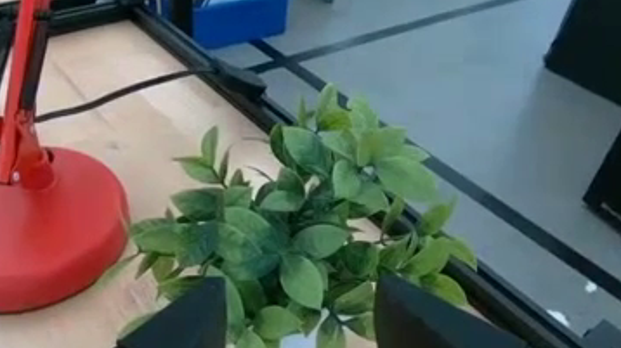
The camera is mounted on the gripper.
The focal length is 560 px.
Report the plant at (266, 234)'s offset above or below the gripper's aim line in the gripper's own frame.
3.4 cm down
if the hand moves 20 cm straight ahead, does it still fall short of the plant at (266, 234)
No
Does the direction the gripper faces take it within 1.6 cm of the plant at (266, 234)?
No
